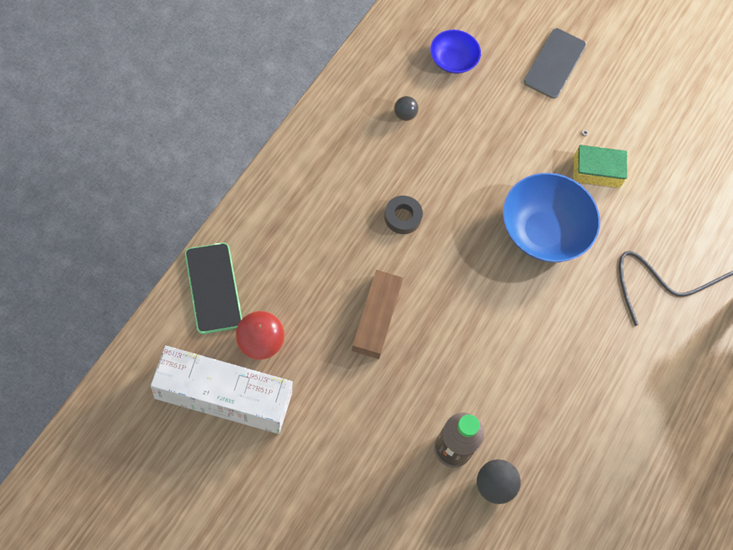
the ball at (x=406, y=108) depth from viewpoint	1.8 m.
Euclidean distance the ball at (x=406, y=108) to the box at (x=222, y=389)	0.6 m.
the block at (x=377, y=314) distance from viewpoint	1.7 m.
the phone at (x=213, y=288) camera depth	1.7 m.
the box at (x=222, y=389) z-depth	1.6 m.
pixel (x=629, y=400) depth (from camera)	1.7 m.
